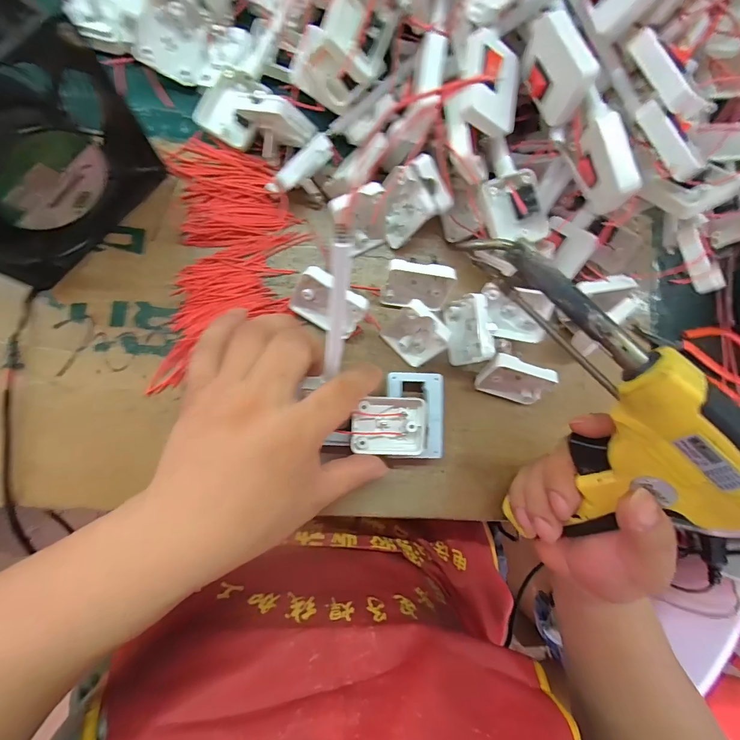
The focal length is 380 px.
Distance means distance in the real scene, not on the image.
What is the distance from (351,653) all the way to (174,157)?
35.8 cm

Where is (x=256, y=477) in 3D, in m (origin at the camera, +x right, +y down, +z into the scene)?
(-0.054, 0.051, 0.181)

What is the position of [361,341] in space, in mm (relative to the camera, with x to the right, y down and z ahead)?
(-7, -22, 288)

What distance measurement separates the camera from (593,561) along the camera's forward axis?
22.8cm

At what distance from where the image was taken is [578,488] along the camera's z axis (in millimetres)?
227

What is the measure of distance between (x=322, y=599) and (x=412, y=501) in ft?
0.32

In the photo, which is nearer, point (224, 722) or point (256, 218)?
point (224, 722)

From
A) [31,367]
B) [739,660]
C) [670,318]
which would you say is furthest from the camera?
[739,660]

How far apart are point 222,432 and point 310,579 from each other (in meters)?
0.17

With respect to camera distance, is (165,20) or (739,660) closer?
(165,20)

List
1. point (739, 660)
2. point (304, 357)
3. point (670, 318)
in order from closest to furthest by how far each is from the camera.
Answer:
point (304, 357) → point (670, 318) → point (739, 660)

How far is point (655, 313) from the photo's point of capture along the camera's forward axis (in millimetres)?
328

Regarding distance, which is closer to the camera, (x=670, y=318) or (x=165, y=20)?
(x=165, y=20)

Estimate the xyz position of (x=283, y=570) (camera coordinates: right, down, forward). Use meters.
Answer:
(-0.068, 0.158, 0.300)

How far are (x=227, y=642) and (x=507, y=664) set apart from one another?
0.19 m

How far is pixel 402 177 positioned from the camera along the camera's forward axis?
254 millimetres

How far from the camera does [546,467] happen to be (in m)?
0.24

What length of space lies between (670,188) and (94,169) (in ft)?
1.18

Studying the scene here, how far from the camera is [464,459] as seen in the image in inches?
11.58

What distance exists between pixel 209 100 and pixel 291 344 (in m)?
0.21

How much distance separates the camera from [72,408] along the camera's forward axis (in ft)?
0.83

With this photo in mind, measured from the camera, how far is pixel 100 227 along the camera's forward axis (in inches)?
10.32

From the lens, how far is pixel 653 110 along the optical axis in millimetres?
210
